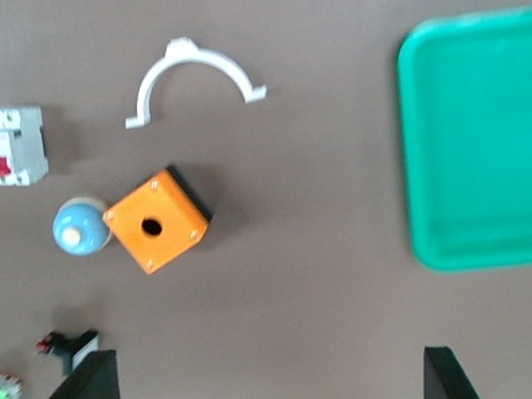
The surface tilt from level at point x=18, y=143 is 89°.
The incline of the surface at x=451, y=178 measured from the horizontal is 1°.
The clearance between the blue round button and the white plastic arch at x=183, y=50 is 9.4 centimetres.
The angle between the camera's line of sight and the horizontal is 70°.
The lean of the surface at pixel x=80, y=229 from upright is 84°.
